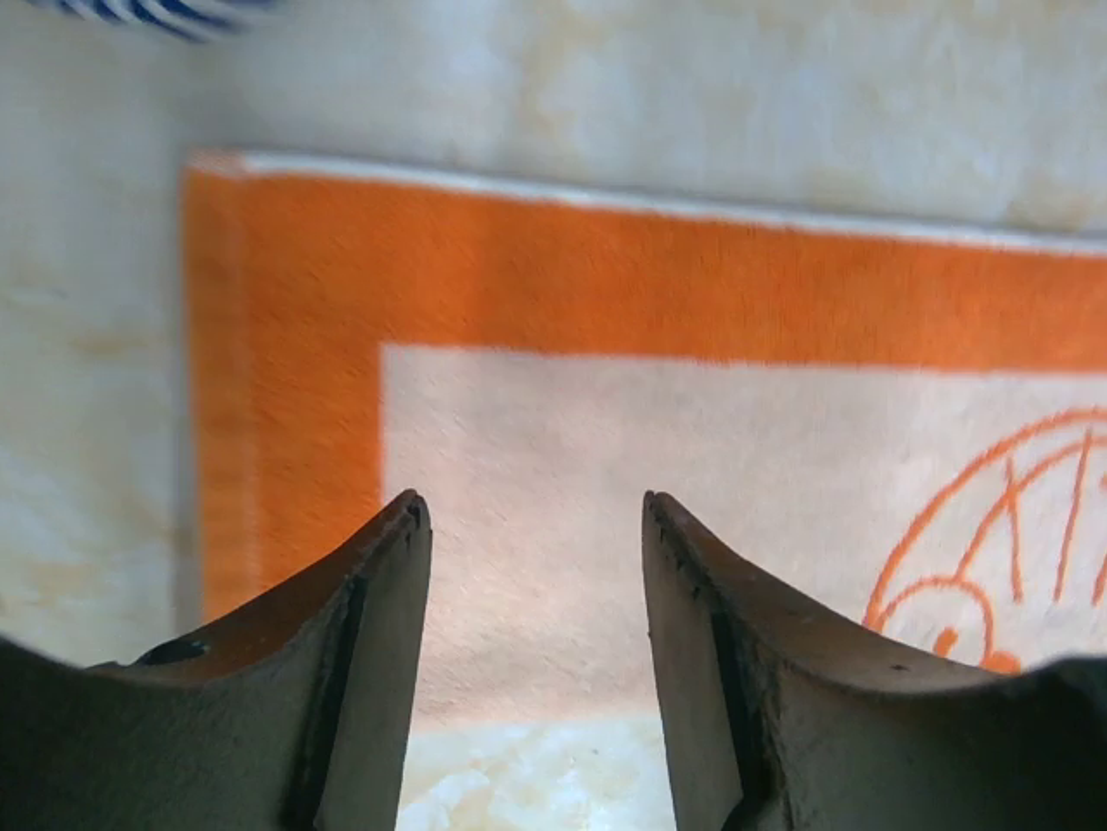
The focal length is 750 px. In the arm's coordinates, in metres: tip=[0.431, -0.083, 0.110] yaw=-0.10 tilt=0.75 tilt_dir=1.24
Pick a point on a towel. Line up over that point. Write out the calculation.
Towel: pixel (936, 407)
Going straight down, the gripper lands at: (472, 433)
Offset right in the image ≈ 0.178 m
Offset up in the image ≈ 0.003 m
Image right, in the arm's axes = (cos(yaw), sin(yaw)) = (cos(-0.10), sin(-0.10)) = (0.995, -0.100)
Image up, in the arm's axes = (-sin(yaw), cos(yaw)) = (0.100, 0.995)
Move = offset right × image right + offset up × image up = 0.178 × (0.995, -0.100) + 0.003 × (0.100, 0.995) = (0.177, -0.015) m
Target = tip + move = (0.431, -0.083) + (0.177, -0.015) = (0.608, -0.098) m
Distance to move = √(0.177² + (-0.015)²) = 0.178 m
Lined up before moving (within 0.02 m)? 0.178 ≥ 0.02, so no
